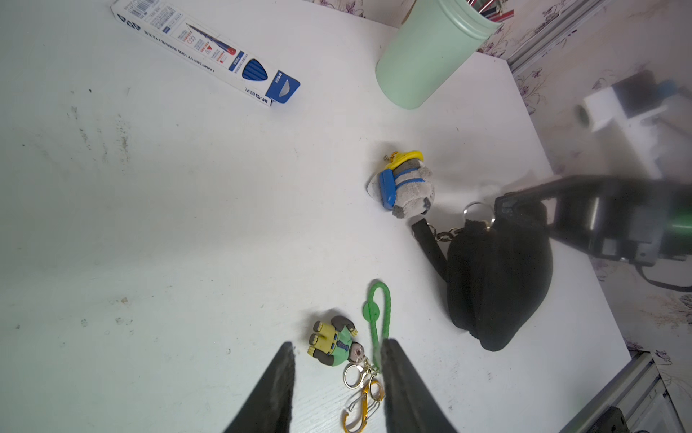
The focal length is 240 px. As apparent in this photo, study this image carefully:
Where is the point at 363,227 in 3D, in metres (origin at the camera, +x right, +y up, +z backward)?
(0.029, -0.017, -0.321)

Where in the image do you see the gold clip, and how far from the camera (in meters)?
[364, 398], 0.259 meters

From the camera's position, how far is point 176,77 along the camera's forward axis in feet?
0.902

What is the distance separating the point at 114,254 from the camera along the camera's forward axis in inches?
8.33

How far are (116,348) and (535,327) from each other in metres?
0.554

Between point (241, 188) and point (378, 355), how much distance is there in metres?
0.236

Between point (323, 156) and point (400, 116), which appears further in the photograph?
point (400, 116)

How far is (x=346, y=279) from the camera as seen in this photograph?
0.292 meters

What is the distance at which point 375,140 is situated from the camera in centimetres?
37.2

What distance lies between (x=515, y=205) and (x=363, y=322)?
0.201 meters

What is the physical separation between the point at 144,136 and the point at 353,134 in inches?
9.71

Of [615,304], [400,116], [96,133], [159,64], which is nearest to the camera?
[96,133]

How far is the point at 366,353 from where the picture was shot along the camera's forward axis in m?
0.277

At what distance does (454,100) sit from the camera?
1.616 ft

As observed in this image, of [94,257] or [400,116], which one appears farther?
[400,116]

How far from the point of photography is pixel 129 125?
0.798 ft

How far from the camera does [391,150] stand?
380 mm

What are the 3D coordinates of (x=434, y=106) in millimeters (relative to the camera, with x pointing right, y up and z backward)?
(175, 188, -457)
